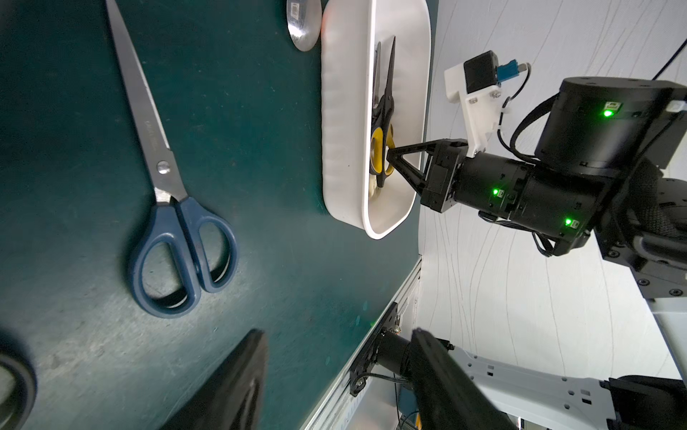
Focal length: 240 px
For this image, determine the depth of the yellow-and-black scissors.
Roughly 304 mm

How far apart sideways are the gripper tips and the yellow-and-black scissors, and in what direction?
54 mm to the right

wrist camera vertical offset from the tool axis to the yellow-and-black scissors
54 mm up

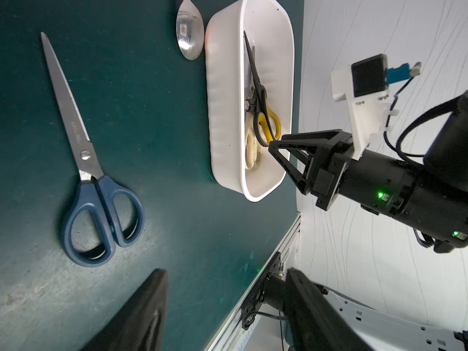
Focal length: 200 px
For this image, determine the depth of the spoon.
Roughly 211 mm

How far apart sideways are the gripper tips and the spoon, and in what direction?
42 mm to the left

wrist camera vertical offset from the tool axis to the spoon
131 mm up

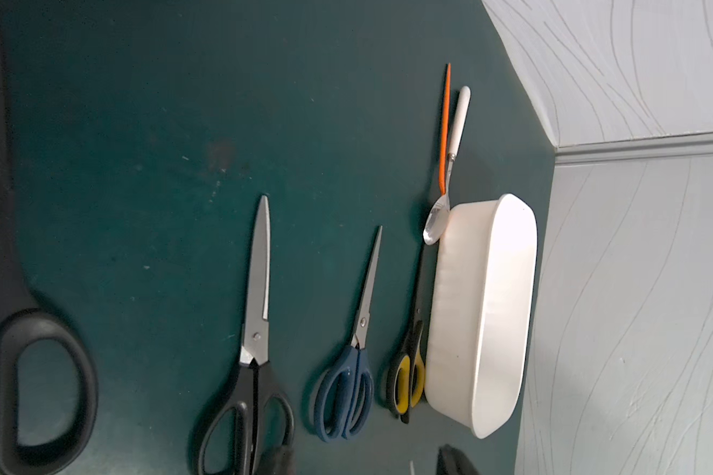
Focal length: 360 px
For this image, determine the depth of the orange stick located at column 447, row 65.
Roughly 380 mm

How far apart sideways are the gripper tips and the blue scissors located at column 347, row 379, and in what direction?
17 mm to the left

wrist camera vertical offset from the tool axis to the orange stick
92 mm up

